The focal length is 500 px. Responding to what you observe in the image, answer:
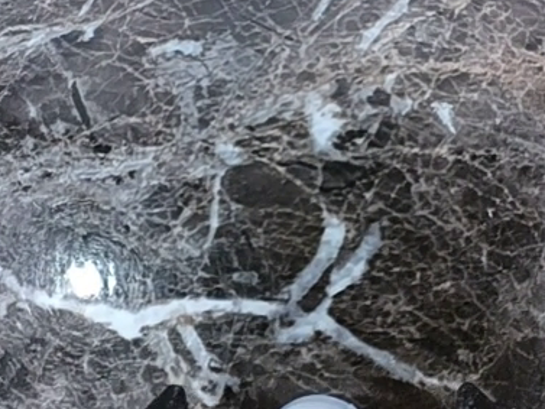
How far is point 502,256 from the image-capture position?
109mm

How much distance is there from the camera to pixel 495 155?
114 mm

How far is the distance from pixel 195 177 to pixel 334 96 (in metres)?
0.04

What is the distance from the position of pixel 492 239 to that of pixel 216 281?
0.218 feet

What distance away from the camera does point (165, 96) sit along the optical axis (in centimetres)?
12.9

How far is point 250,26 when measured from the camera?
13.0cm

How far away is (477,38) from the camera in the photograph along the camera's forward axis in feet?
0.40

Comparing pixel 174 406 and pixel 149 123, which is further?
pixel 149 123

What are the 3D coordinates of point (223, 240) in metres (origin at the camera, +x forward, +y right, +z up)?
(0.119, -0.012, -0.009)

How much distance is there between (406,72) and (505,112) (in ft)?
0.09

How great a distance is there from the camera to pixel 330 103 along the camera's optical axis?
122 mm

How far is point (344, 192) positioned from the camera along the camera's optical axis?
11.7 cm

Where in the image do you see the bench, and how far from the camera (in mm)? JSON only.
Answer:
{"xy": [519, 100], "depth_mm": 116}

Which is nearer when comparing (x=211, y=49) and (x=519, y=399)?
(x=519, y=399)

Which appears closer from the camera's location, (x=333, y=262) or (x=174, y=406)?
(x=174, y=406)

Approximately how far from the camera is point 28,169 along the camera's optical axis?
130 millimetres

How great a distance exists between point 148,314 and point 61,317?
25 millimetres

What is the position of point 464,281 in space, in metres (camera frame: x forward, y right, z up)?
(0.109, 0.044, -0.019)
